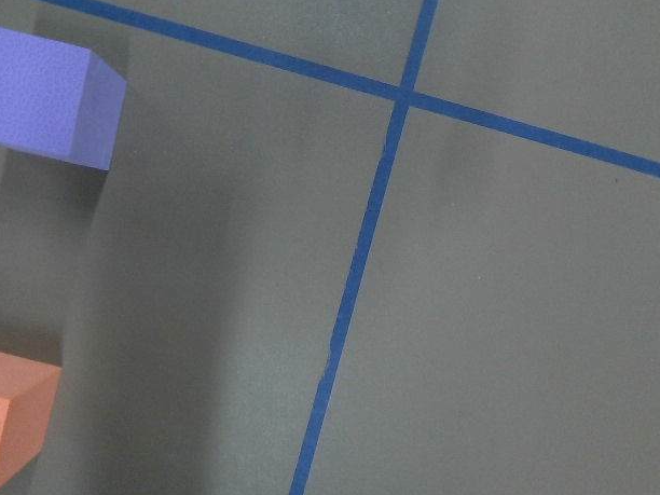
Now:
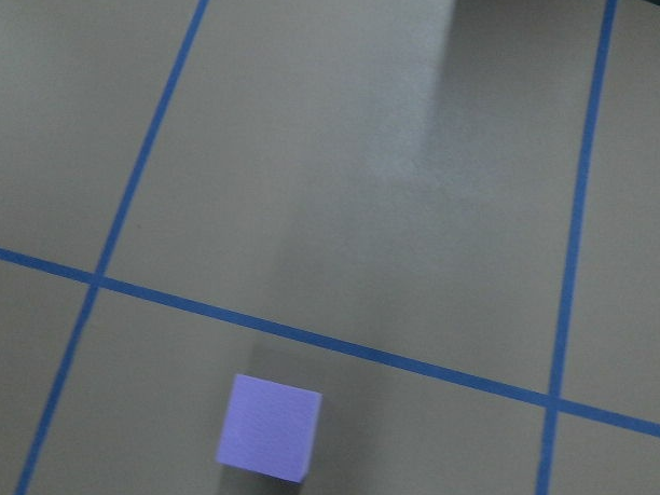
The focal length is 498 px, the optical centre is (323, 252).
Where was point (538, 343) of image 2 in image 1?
[395, 26]
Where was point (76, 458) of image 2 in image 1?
out of view
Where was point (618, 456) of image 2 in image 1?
[468, 154]
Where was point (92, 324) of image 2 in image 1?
out of view
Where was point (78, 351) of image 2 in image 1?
out of view
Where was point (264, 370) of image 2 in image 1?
hidden
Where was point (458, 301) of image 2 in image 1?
out of view
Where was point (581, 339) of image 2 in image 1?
[445, 22]
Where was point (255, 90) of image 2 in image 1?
out of view
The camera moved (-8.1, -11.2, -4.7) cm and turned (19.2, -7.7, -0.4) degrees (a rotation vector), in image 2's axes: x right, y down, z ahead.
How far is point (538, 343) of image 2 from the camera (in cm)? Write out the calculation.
Same point in image 1: (395, 26)
Lens distortion: small
Without the rotation = (395, 26) rotated by (-19.2, 7.7, 0.4) degrees = (457, 204)
Parallax in y = 204 − 343 = -139 px
Pixels from centre = 204 − 252 = -48 px
Depth = (focal length × move down − pixels from centre × move ahead) ÷ parallax = (498 × (-11.2) − (-48) × (-4.7)) ÷ (-139) = (-5577.6 − 225.6) ÷ (-139) = -5803.2 ÷ (-139) = 41.7 cm
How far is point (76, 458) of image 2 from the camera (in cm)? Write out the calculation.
Same point in image 1: out of view, so can't triangulate
Depth ≈ 40.2 cm
